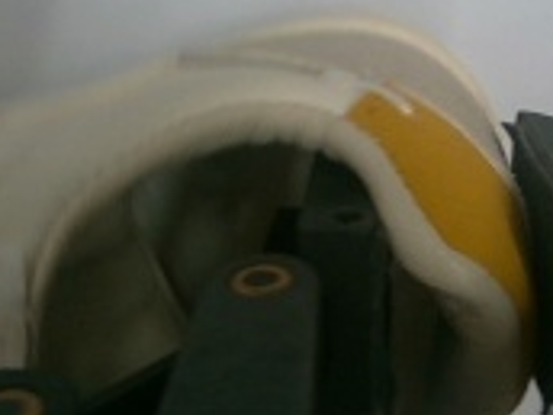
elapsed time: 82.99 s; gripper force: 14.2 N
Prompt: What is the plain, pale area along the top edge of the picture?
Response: A light grey background surface

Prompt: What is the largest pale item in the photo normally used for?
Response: Wearing on a foot

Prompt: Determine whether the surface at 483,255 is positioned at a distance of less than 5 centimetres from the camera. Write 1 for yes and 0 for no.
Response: 0

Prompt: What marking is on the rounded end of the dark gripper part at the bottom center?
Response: A copper-colored ring

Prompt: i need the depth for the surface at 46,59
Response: 13.3 centimetres, roughly.

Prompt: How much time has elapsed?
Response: The elapsed time is 82.99 s.

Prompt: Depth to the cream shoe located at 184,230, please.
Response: Roughly 12.2 centimetres.

